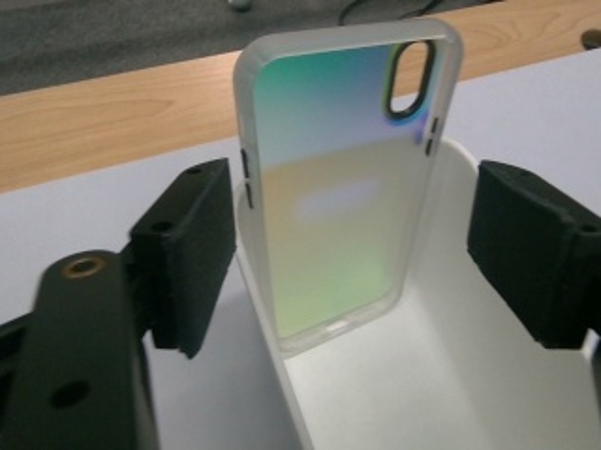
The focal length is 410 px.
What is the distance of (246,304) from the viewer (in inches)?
8.57

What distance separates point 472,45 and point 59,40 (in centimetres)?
121.4

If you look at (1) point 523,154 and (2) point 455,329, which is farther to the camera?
(1) point 523,154

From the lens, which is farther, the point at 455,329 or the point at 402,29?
the point at 455,329

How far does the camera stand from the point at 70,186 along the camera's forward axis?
24.4 centimetres

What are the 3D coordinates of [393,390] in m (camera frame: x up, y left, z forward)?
(-0.083, -0.047, 0.200)

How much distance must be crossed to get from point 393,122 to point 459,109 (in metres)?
0.177

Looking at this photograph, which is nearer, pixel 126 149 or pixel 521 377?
pixel 521 377

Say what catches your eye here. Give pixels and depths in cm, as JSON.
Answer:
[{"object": "white plastic bin", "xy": [453, 394], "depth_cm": 19.9}]

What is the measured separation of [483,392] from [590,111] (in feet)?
0.811

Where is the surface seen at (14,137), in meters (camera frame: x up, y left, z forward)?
(0.058, 0.188, 0.280)

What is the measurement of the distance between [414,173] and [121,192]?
170 millimetres

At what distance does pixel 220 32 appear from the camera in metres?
1.237

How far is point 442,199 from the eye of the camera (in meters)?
0.174

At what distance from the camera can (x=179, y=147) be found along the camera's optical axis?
0.285 m

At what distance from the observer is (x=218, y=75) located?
318 mm

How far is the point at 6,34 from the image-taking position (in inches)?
45.90

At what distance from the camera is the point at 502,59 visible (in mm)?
352
